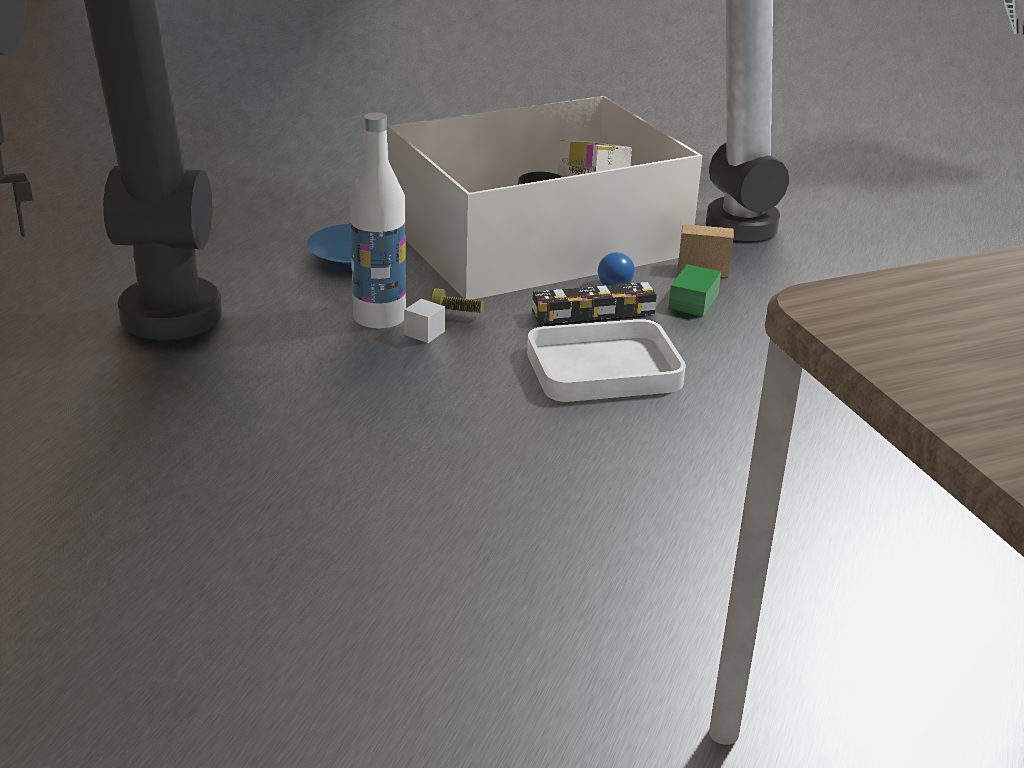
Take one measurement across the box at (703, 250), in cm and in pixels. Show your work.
True size: about 7.7 cm
Opposite edges: (680, 248), (730, 253)
Apparent size = sqrt((730 - 680)^2 + (253 - 248)^2) = 50 px
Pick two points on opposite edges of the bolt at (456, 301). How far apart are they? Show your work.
True size: about 7.6 cm
Opposite edges: (431, 295), (482, 309)
Apparent size = sqrt((482 - 431)^2 + (309 - 295)^2) = 53 px
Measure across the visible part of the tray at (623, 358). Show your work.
True size: about 20.3 cm
Opposite edges: (532, 366), (679, 354)
Apparent size = sqrt((679 - 532)^2 + (366 - 354)^2) = 147 px
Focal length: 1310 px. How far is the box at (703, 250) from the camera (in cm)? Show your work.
Distance = focal length * true size / apparent size = 1310 * 7.7 / 50 = 201.7 cm
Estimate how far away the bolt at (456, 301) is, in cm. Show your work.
Distance = focal length * true size / apparent size = 1310 * 7.6 / 53 = 187.8 cm
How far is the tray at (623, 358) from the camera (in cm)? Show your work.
Distance = focal length * true size / apparent size = 1310 * 20.3 / 147 = 180.9 cm
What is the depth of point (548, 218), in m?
1.946
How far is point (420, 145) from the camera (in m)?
2.127
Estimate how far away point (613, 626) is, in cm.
134.4
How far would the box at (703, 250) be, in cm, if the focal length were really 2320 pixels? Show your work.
Distance = focal length * true size / apparent size = 2320 * 7.7 / 50 = 357.3 cm
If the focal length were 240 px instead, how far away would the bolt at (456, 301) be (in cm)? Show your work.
Distance = focal length * true size / apparent size = 240 * 7.6 / 53 = 34.4 cm
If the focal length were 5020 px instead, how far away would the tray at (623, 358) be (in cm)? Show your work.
Distance = focal length * true size / apparent size = 5020 * 20.3 / 147 = 693.2 cm
